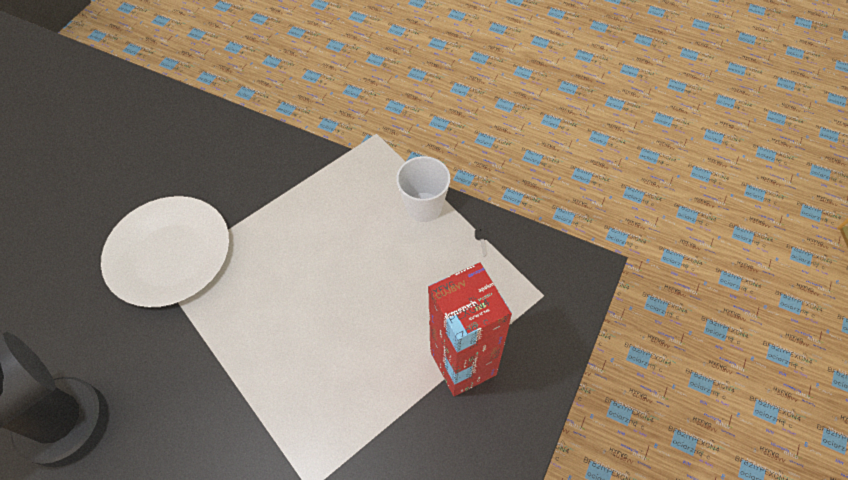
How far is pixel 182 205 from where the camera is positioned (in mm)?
1009

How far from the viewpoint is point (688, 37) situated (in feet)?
6.92

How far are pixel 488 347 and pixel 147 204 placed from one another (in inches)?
23.80

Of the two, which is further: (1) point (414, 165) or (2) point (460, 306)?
(1) point (414, 165)

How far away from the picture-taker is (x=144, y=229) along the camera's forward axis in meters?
1.00

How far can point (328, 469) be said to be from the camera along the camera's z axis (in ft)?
2.69

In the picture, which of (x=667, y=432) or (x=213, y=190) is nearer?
(x=213, y=190)

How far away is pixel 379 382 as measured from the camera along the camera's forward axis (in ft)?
2.88

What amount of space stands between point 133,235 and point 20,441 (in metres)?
0.33

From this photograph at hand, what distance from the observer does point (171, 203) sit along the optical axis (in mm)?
1010

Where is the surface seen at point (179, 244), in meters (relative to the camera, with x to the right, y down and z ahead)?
(-0.383, 0.007, 0.989)

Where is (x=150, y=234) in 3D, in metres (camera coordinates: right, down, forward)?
(-0.433, -0.009, 0.999)

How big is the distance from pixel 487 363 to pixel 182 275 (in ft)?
1.59

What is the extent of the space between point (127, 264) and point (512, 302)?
23.22 inches

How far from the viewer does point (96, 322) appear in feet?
3.05

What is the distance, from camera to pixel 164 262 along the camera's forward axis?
3.192ft

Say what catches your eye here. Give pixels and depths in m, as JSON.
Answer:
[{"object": "plate", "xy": [164, 251], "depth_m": 0.983}, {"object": "box", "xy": [467, 327], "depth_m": 0.682}]

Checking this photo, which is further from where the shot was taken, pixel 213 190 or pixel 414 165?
pixel 213 190
